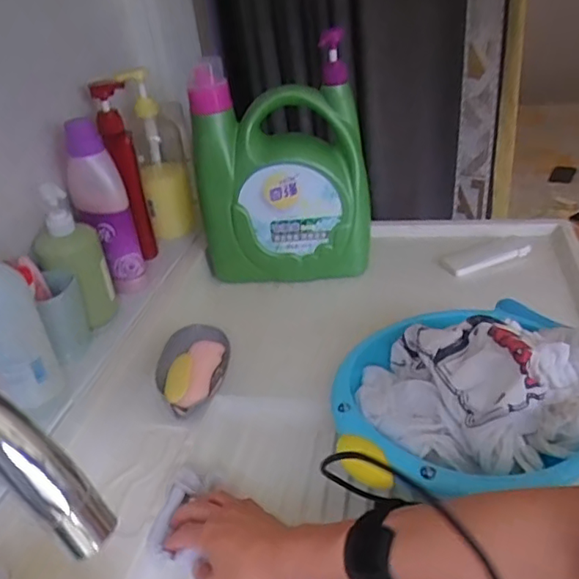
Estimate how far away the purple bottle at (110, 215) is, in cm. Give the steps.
Edge pixels: (73, 118), (130, 291)
Real size ~ 24.2 cm
Size in pixels = sqrt((130 - 73)**2 + (291 - 118)**2) = 182 px
Focal length ~ 560 px
Depth = focal length * real size / size in pixels = 560 * 24.2 / 182 = 74.5 cm
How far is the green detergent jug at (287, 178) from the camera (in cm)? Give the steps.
Edge pixels: (323, 32), (361, 274)
Real size ~ 36.5 cm
Size in pixels = sqrt((361 - 323)**2 + (274 - 32)**2) = 245 px
Depth = focal length * real size / size in pixels = 560 * 36.5 / 245 = 83.4 cm
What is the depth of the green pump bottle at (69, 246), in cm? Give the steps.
Edge pixels: (44, 183), (100, 327)
Real size ~ 19.0 cm
Size in pixels = sqrt((100 - 44)**2 + (327 - 183)**2) = 155 px
Depth = focal length * real size / size in pixels = 560 * 19.0 / 155 = 68.6 cm
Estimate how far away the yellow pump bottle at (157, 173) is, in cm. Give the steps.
Edge pixels: (138, 67), (181, 237)
Real size ~ 27.9 cm
Size in pixels = sqrt((181 - 138)**2 + (237 - 67)**2) = 175 px
Depth = focal length * real size / size in pixels = 560 * 27.9 / 175 = 89.3 cm
